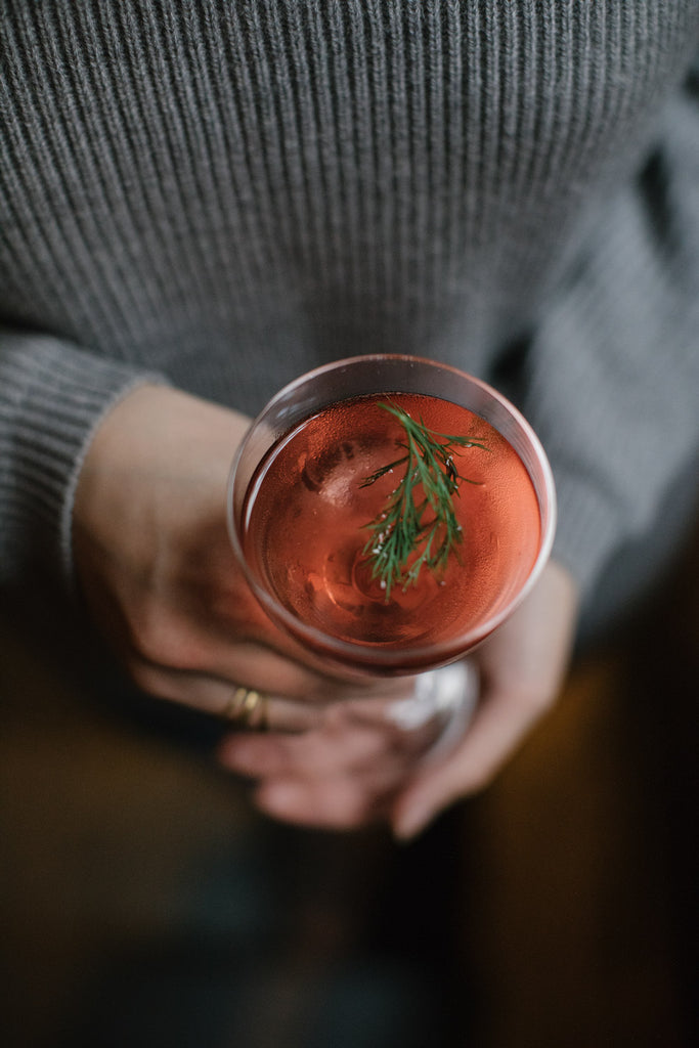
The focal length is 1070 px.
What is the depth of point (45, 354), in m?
0.408
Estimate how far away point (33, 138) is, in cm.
35.6
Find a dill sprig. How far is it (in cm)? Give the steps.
Pixel: (417, 507)
Endpoints: (387, 601), (433, 431)
Apparent size = sqrt((433 - 387)^2 + (601 - 431)^2) = 176 px
Physical size ≈ 5.4 cm
Depth = focal length * physical size / apparent size = 1070 * 5.4 / 176 = 32.8 cm
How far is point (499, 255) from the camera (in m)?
0.422
